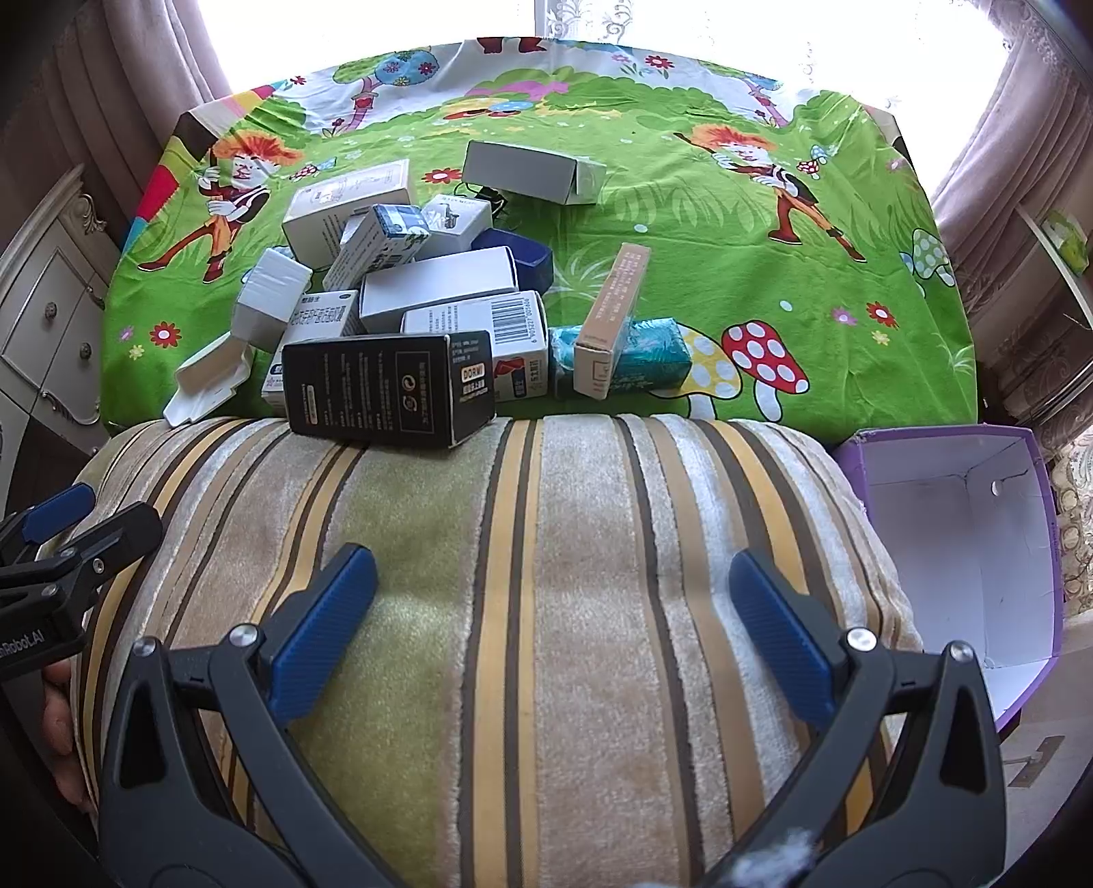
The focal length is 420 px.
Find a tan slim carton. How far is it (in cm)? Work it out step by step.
Position in the image: (610, 311)
Edges: (589, 312), (629, 326)
Size in pixels = √((629 − 589)² + (326 − 312)²) = 42 px
Actual size ≈ 1.8 cm
Distance = focal length × actual size ÷ size in pixels = 420 × 1.8 ÷ 42 = 18.0 cm
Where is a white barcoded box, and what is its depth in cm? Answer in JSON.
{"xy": [505, 335], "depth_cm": 18.9}
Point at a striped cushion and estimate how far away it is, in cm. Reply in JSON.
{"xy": [546, 614], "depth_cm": 9.4}
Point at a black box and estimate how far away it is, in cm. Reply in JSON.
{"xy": [388, 389], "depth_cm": 13.9}
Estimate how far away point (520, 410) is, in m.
0.217
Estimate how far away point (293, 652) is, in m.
0.063
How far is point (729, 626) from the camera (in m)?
0.091
